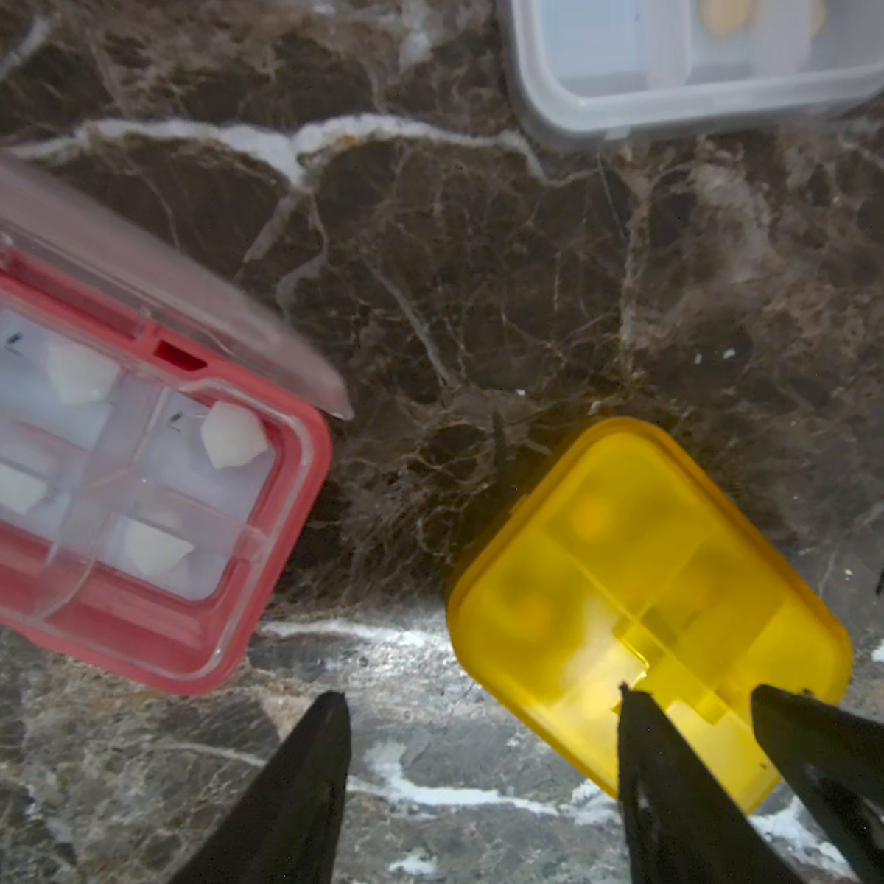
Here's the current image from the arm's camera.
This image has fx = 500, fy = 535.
side shift to align with the square white plastic pillbox at (617,68):
1.3 inches to the right
Vertical direction from the gripper axis to the square white plastic pillbox at (617,68) in wrist view:
up
approach-axis distance from the jaw tips to the square white plastic pillbox at (617,68):
3.1 inches
